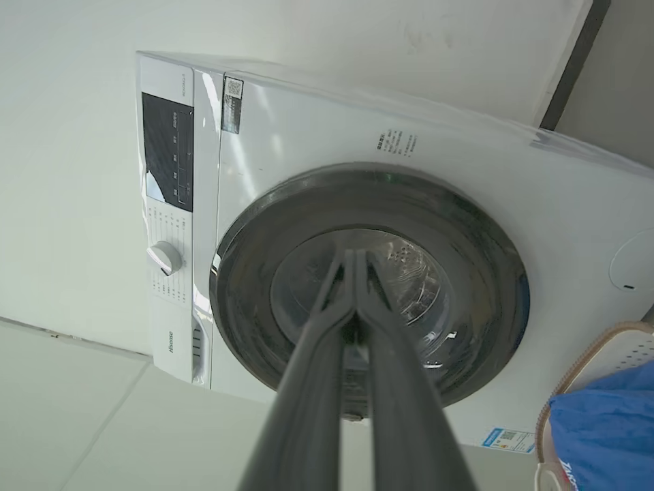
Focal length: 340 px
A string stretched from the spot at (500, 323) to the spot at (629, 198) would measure 9.6 in.
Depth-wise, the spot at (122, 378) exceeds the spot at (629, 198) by 40.0 in.
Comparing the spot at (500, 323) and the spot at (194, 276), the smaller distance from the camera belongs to the spot at (500, 323).
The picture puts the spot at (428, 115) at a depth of 17.6 in.
